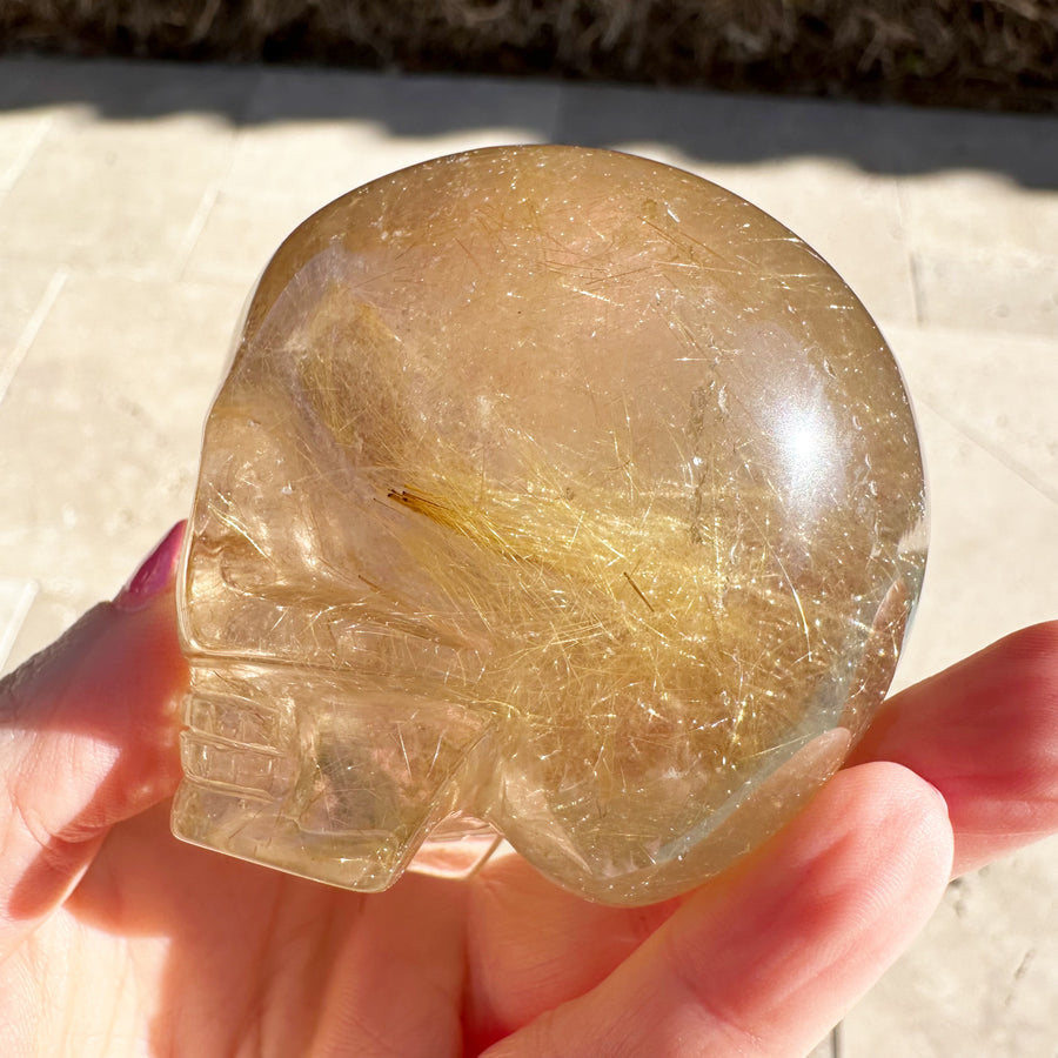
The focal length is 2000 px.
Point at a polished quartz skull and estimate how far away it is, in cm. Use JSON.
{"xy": [538, 529], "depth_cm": 15.4}
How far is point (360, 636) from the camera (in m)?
0.160
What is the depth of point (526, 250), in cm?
15.6
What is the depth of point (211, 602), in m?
0.164
